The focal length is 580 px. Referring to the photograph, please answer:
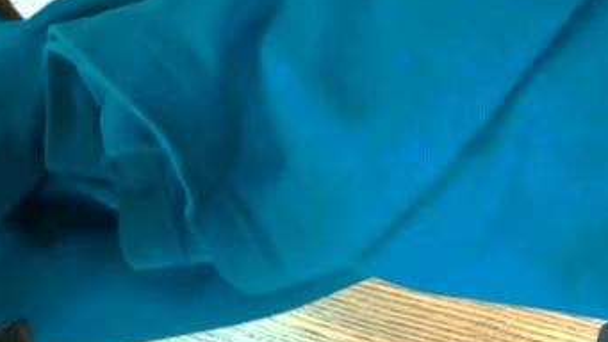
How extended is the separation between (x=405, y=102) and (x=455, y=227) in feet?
0.157

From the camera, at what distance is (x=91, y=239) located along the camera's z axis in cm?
27.5

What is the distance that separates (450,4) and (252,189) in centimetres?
10.1

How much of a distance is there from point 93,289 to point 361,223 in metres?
0.138

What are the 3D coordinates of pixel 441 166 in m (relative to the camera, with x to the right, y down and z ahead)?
(0.047, -0.002, 0.194)

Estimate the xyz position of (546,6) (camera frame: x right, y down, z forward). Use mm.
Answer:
(76, -51, 174)

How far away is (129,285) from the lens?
27.2cm

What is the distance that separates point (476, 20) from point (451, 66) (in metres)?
0.017

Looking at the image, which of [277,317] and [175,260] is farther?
[277,317]

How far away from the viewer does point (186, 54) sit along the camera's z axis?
0.214m

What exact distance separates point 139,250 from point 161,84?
0.078 metres

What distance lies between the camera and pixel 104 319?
0.907 feet

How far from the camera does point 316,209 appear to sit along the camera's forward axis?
21.8 centimetres

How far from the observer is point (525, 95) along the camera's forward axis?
0.595 ft

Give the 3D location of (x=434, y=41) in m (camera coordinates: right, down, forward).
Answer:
(0.043, -0.043, 0.188)

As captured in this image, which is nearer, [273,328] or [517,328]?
[517,328]

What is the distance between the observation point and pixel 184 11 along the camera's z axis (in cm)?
21.5

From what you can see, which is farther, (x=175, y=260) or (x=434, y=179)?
(x=175, y=260)

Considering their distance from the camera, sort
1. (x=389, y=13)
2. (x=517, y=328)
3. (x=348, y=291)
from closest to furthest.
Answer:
(x=389, y=13), (x=517, y=328), (x=348, y=291)

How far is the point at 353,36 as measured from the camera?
0.651 feet

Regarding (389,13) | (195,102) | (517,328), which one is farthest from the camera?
(517,328)

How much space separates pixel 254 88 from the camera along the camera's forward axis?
21.5 centimetres

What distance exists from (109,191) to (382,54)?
14.3cm
